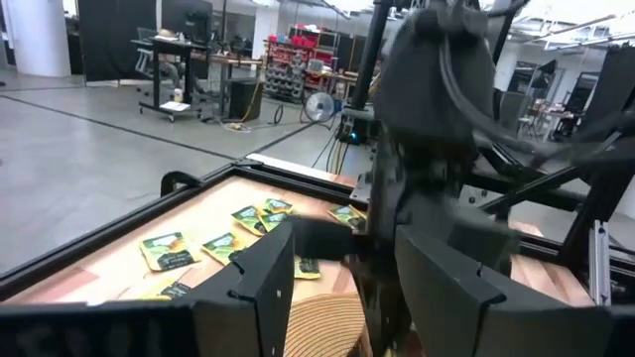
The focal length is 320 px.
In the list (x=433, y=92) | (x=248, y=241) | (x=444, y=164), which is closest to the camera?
(x=433, y=92)

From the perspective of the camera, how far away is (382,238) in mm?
230

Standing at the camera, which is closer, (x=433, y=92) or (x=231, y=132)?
(x=433, y=92)

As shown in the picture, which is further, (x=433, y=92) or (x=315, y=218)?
(x=315, y=218)

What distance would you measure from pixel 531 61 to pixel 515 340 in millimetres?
5303

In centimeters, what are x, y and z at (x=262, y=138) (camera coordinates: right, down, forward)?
(-74.7, -55.7, 415.1)

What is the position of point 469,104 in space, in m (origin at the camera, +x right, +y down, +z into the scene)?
(0.079, -0.041, 0.169)

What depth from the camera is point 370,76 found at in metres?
1.04

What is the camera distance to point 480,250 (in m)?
0.19

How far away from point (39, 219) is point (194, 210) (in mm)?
1935

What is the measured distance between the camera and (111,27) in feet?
16.16

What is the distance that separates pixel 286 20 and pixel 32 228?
4512 millimetres

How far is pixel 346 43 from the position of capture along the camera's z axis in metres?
5.11

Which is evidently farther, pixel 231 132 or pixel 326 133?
pixel 326 133

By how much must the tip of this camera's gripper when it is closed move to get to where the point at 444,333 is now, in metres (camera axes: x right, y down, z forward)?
(0.019, 0.017, -0.035)

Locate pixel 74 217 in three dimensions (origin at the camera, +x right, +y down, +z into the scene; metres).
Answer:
(-1.502, 0.221, 1.946)

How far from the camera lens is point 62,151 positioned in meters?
2.80

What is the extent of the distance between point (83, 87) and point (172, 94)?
1786mm

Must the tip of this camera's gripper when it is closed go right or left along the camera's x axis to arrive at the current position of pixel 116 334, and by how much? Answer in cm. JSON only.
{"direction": "left", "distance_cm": 3.3}

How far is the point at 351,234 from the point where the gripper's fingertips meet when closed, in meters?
0.11

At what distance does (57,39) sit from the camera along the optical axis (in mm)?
4985

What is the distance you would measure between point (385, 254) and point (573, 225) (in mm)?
571

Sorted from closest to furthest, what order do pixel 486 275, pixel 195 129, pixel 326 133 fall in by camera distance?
pixel 486 275, pixel 195 129, pixel 326 133

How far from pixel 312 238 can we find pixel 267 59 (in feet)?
18.32

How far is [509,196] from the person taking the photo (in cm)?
61.1

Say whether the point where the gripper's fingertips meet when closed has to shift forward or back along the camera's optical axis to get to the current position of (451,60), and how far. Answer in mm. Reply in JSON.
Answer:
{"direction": "forward", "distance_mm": 63}

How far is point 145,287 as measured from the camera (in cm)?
39.2
